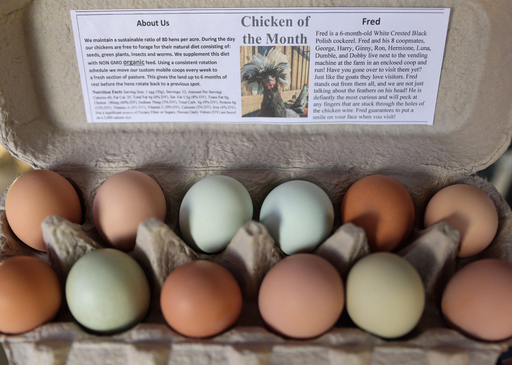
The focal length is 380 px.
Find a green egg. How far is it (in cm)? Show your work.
Location: (107, 291)
Edge pixels: (77, 262), (138, 322)
Apparent span = sqrt((138 - 77)**2 + (322 - 262)**2) = 86 px
True span ~ 4.5 cm
Depth = focal length * true span / apparent span = 380 * 4.5 / 86 = 19.9 cm
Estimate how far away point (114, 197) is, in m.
0.232
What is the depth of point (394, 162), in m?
0.268
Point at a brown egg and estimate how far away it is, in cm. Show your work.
Location: (301, 296)
Edge pixels: (265, 321), (337, 272)
Apparent span = sqrt((337 - 265)**2 + (321 - 272)**2) = 87 px
True span ~ 4.4 cm
Depth = focal length * true span / apparent span = 380 * 4.4 / 87 = 19.2 cm
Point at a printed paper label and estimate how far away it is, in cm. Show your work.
Location: (262, 64)
Edge pixels: (78, 64), (439, 64)
Apparent span = 439 - 78 = 361 px
True span ~ 25.2 cm
Depth = focal length * true span / apparent span = 380 * 25.2 / 361 = 26.5 cm
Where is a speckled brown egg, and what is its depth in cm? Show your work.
Location: (200, 299)
Edge pixels: (160, 299), (241, 298)
Apparent span = sqrt((241 - 160)**2 + (299 - 298)**2) = 81 px
True span ~ 4.1 cm
Depth = focal length * true span / apparent span = 380 * 4.1 / 81 = 19.2 cm
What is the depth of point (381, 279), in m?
0.189
